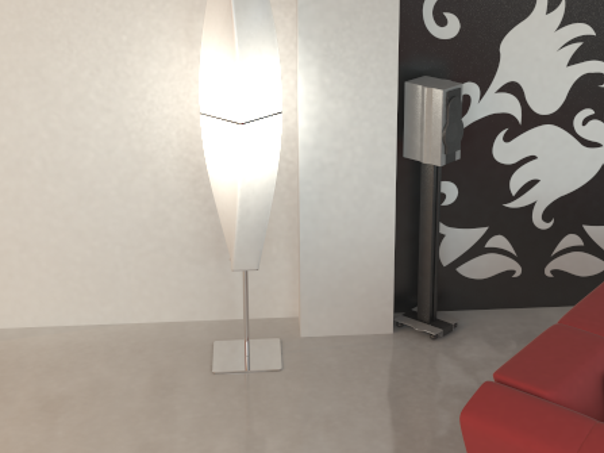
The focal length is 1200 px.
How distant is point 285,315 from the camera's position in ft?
17.7

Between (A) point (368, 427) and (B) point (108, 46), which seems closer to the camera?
(A) point (368, 427)

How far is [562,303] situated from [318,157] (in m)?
1.40

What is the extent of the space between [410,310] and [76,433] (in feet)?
5.19

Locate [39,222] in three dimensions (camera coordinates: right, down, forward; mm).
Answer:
(-1091, -20, 5183)

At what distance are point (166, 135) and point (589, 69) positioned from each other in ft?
5.96

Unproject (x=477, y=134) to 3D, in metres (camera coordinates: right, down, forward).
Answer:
(0.76, -0.40, 5.13)

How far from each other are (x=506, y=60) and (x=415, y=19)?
43 cm

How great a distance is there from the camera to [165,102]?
5.02 metres

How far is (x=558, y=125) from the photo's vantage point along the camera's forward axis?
5.13 metres

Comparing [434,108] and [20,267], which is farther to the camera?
[20,267]

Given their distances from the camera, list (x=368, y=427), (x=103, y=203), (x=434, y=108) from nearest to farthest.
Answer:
(x=368, y=427), (x=434, y=108), (x=103, y=203)

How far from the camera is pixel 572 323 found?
3636mm

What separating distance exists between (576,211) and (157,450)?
6.99ft

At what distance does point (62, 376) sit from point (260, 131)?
128 centimetres

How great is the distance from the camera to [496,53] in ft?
16.4

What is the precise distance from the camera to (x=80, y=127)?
16.5 ft

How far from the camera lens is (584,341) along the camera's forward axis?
352 cm

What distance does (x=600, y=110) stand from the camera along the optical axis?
16.8 ft

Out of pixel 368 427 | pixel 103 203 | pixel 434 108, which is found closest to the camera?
pixel 368 427

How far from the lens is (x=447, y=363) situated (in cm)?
497

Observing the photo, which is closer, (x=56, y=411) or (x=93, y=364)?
(x=56, y=411)

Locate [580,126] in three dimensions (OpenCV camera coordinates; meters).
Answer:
(1.21, -0.44, 5.13)
